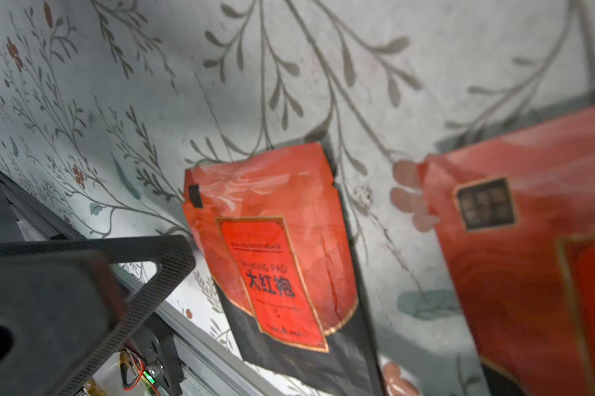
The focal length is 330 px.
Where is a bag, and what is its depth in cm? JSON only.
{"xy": [262, 208], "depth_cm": 10.9}
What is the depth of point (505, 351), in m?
0.07
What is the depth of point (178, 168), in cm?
13.9
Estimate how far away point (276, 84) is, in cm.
9.1
